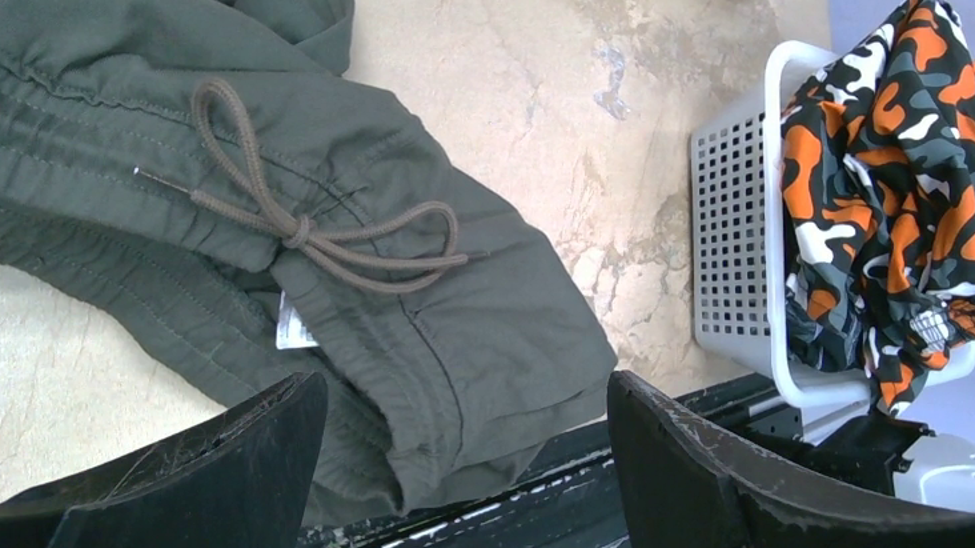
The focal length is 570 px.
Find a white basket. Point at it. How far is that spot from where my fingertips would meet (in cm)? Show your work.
Where the fingertips would meet: pixel (464, 385), depth ≈ 14.8 cm
White basket: pixel (734, 143), depth ≈ 43.9 cm
Forward = object depth - fingertip depth = 43.9 - 14.8 = 29.1 cm
Right of the fingertips ≈ 19.3 cm
Down from the fingertips ≈ -13.7 cm
Straight-line distance = √(forward² + right² + down²) = √(29.1² + 19.3² + (-13.7)²) = 37.5 cm
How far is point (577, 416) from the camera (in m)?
0.365
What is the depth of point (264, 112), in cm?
22.9
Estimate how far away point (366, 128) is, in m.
0.257
